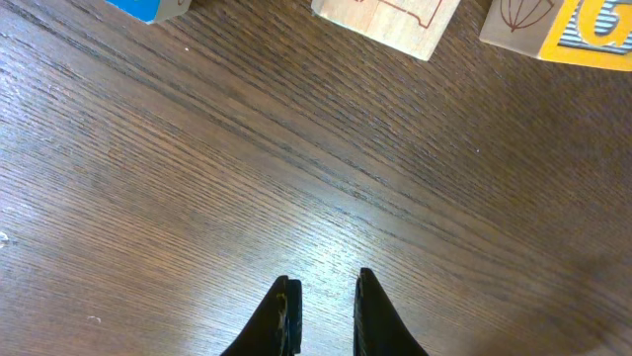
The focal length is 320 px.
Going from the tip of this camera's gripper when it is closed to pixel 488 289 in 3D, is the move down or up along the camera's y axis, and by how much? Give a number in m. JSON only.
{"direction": "down", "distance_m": 0.029}

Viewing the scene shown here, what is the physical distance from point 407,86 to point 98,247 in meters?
0.149

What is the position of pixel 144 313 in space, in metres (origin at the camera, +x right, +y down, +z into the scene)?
(-0.092, 0.072, 0.169)

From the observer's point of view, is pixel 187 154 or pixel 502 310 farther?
pixel 502 310

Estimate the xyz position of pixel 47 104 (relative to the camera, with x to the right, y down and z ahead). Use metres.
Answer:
(-0.092, -0.026, 0.109)

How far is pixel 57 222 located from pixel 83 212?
1.3cm

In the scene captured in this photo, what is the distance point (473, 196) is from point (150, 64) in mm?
139

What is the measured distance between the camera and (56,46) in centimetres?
10.0

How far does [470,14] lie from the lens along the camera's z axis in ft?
0.343

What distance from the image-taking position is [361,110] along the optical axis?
11.9 cm

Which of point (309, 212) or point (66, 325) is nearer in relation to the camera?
point (309, 212)

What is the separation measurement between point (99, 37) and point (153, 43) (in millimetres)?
16

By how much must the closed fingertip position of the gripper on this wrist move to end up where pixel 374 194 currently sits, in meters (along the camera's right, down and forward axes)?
(0.026, -0.027, 0.044)

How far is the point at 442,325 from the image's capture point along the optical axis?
0.642ft

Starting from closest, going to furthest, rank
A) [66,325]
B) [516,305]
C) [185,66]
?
[185,66]
[66,325]
[516,305]

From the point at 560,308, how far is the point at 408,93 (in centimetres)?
17.9

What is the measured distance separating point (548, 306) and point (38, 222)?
272mm

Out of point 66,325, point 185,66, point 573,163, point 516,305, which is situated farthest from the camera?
point 516,305

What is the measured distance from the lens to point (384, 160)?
131 millimetres

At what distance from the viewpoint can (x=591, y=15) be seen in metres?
0.079

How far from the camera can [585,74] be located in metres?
0.119

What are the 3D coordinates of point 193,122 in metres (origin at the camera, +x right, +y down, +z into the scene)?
(-0.045, -0.021, 0.116)

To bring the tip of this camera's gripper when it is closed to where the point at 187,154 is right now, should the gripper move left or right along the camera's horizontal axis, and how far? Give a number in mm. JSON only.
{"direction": "left", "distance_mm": 49}

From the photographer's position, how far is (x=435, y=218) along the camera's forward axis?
0.490 feet

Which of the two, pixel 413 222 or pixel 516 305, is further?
pixel 516 305

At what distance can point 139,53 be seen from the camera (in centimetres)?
10.3

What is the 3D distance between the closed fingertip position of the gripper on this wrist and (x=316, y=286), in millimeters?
75
